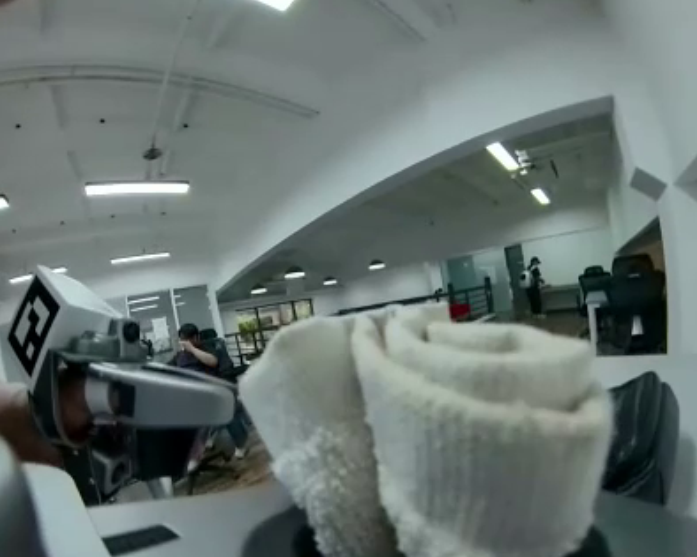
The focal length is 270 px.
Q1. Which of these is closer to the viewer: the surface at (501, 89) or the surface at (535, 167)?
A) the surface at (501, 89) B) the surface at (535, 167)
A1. A

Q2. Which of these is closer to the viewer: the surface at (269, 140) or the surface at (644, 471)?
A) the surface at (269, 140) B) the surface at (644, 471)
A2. B

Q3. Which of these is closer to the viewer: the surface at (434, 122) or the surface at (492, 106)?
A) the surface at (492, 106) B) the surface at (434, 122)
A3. A

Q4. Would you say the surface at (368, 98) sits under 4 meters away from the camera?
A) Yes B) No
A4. A

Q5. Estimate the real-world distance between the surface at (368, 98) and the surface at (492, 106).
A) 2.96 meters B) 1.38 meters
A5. B

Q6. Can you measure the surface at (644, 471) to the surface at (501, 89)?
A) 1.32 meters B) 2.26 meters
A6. B

